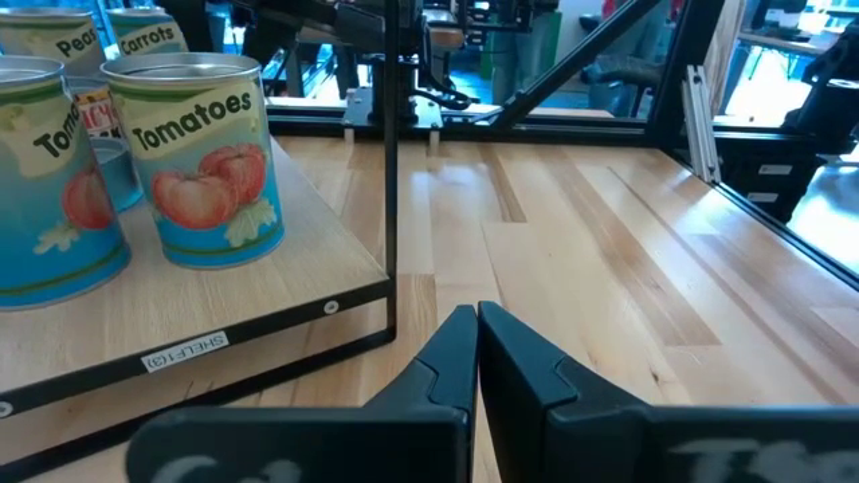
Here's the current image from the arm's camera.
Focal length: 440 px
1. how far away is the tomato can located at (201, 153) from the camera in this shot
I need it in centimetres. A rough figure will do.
around 20 centimetres
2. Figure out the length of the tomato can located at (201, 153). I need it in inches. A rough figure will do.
around 4 inches
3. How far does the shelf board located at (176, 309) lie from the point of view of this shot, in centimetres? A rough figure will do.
around 21 centimetres
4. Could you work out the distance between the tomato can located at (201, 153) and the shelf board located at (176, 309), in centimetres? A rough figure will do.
around 7 centimetres
